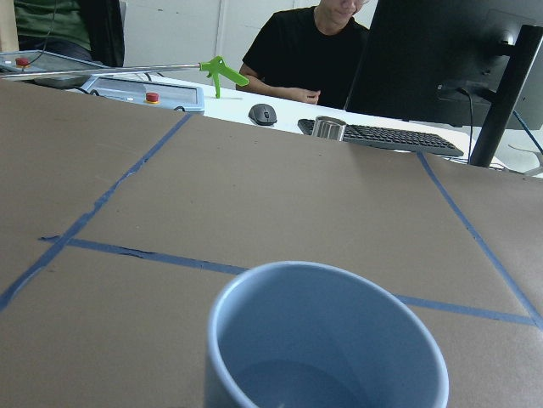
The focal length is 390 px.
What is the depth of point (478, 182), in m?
0.610
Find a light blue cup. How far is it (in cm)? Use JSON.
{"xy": [304, 333], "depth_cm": 17.2}
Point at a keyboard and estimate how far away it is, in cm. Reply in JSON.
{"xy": [396, 139], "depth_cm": 104.5}
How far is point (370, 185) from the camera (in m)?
0.529
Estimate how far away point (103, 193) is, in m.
0.395
